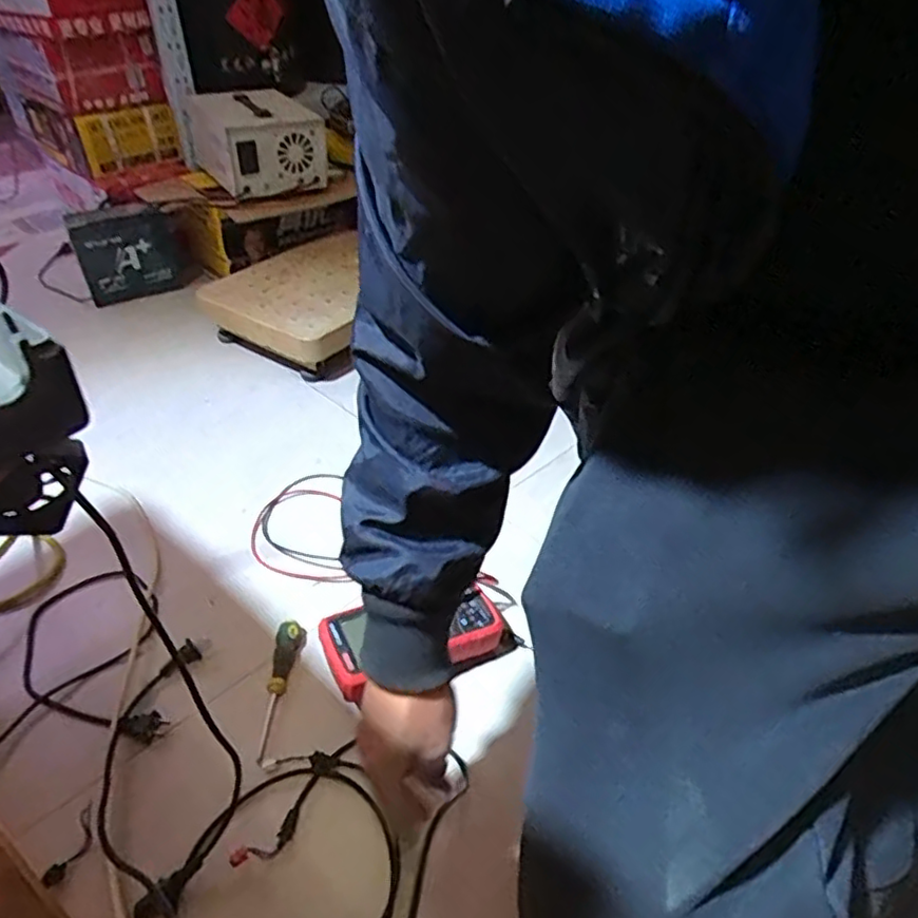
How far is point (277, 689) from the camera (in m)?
0.680
